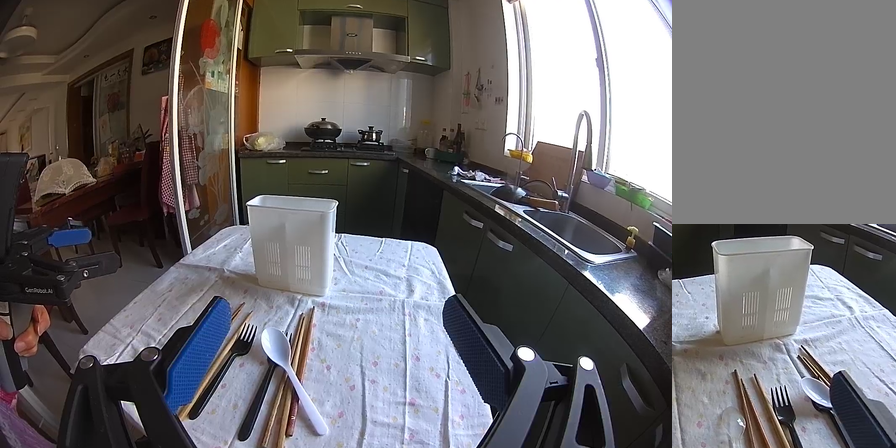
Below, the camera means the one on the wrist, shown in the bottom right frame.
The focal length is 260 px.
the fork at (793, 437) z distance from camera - 0.292 m
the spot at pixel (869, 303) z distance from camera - 0.573 m
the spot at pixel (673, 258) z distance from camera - 1.818 m
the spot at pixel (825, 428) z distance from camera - 0.311 m
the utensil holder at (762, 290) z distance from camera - 0.369 m
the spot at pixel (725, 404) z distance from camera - 0.323 m
